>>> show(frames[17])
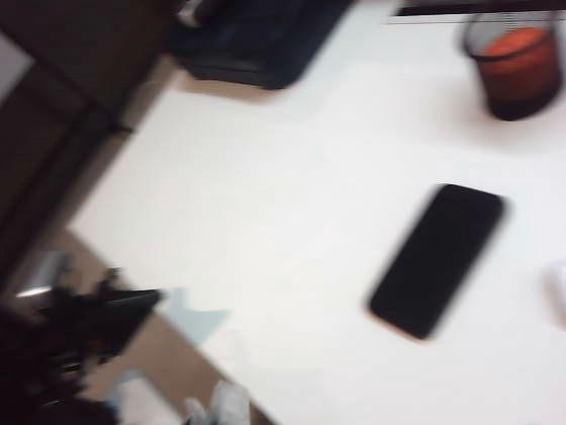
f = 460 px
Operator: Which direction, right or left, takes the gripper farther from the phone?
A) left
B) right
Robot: A
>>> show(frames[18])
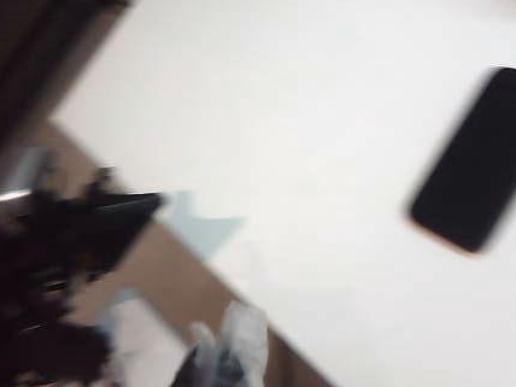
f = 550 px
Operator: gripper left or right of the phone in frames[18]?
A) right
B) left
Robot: B
